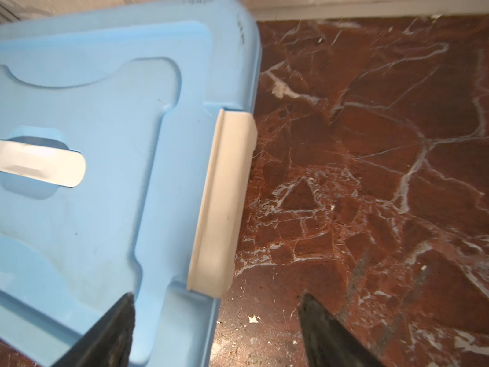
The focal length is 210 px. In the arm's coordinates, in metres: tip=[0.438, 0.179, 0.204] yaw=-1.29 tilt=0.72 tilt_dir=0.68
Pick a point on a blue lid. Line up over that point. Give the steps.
Blue lid: at (115, 84)
Where the gripper would land: (218, 295)
Offset right in the picture ≈ -0.081 m
Offset up in the picture ≈ 0.130 m
Picture right, in the arm's axes = (cos(yaw), sin(yaw)) = (cos(-1.29), sin(-1.29)) = (0.277, -0.961)
Picture up, in the arm's axes = (-sin(yaw), cos(yaw)) = (0.961, 0.277)
Move = offset right · picture right + offset up · picture up = -0.081 · (0.277, -0.961) + 0.130 · (0.961, 0.277) = (0.102, 0.114) m
New position = tip + move = (0.438, 0.179) + (0.102, 0.114) = (0.540, 0.293) m
Length of the move = √(0.102² + 0.114²) = 0.153 m
Lined up before the move (within 0.02 m)? 0.153 ≥ 0.02, so no
